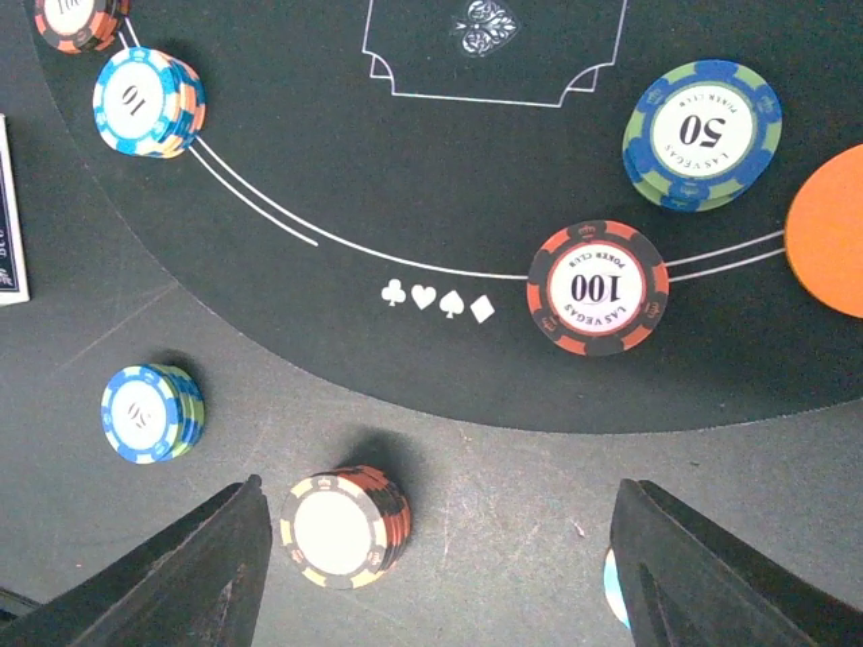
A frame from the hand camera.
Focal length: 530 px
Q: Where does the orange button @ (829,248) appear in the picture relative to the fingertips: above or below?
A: above
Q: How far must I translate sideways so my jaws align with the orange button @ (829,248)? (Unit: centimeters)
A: right by 10.8 centimetres
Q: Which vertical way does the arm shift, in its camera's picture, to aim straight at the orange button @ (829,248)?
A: up
